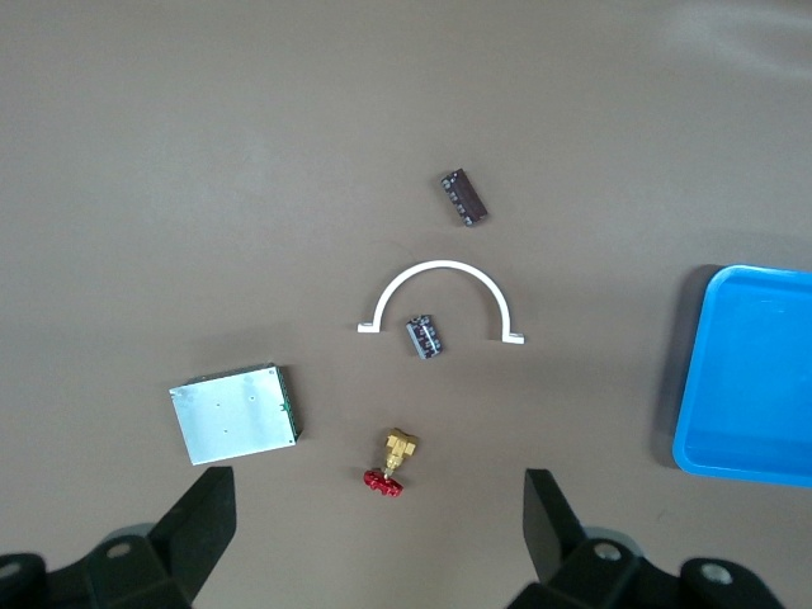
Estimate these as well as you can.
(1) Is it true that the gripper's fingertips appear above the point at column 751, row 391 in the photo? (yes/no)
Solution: No.
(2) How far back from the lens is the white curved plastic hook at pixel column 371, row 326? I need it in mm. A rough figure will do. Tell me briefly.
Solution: Around 580 millimetres.
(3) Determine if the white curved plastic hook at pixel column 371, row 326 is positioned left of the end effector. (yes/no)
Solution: yes
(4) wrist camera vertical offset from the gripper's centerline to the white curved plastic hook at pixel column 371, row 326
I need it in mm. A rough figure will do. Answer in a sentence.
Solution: The white curved plastic hook at pixel column 371, row 326 is 6 millimetres up.
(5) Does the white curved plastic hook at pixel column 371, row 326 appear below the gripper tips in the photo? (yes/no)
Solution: No.
